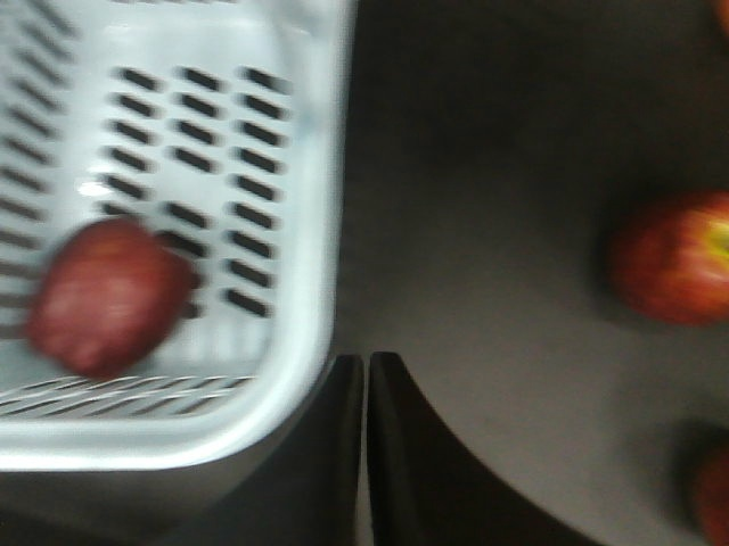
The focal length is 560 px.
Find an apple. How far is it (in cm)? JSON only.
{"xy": [107, 296], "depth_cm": 28.1}
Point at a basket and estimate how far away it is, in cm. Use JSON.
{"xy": [314, 172], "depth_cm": 22.0}
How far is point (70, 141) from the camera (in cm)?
34.9
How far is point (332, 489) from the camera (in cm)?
7.0
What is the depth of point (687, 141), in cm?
36.5
